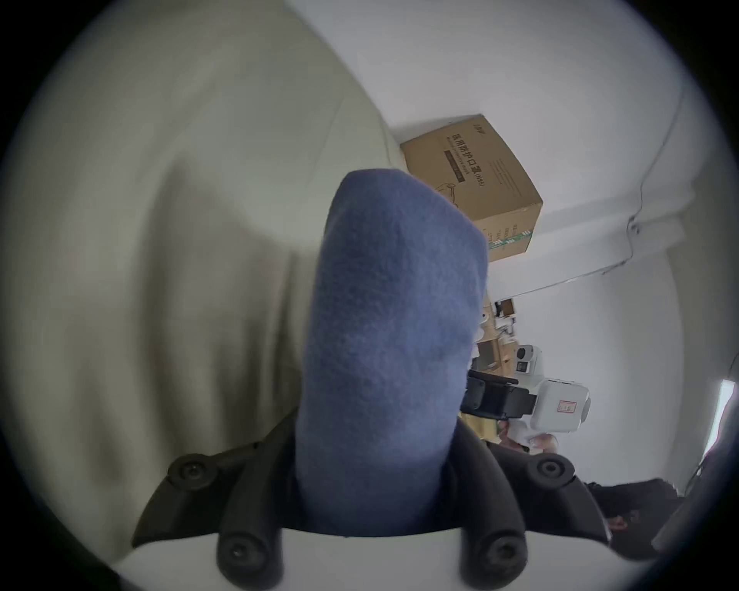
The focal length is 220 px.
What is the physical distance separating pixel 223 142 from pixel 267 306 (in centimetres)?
10.3

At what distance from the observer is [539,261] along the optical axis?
249.1 cm

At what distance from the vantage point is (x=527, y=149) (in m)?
0.94

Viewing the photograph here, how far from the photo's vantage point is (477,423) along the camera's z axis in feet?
3.90

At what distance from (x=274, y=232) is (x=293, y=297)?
41 millimetres

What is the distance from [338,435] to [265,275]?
0.294 feet

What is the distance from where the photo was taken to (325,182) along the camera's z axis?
7.33 inches

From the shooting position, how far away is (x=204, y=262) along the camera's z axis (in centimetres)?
7.8

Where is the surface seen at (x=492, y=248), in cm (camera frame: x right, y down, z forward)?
(61.7, -24.2, 97.9)

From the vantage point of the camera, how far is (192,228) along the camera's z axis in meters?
0.07

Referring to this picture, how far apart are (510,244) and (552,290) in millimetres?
2438

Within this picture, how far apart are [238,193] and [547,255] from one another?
3540mm

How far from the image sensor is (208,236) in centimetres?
8.1

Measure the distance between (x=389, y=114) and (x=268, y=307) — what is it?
3.645 ft

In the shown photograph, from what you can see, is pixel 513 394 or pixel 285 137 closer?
pixel 285 137

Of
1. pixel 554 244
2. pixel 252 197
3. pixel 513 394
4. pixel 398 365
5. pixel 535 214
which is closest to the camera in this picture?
pixel 398 365

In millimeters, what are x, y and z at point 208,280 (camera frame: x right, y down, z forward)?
(-71, -7, 79)

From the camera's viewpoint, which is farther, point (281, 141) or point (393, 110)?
point (393, 110)

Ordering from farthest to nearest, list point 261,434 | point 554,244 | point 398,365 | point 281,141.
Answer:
point 554,244
point 281,141
point 261,434
point 398,365

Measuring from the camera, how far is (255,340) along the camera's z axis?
0.10 metres

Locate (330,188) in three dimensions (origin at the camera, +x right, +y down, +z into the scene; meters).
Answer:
(-0.038, -0.103, 0.191)

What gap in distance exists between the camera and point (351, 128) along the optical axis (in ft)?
1.01

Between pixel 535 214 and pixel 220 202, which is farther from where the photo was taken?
pixel 535 214
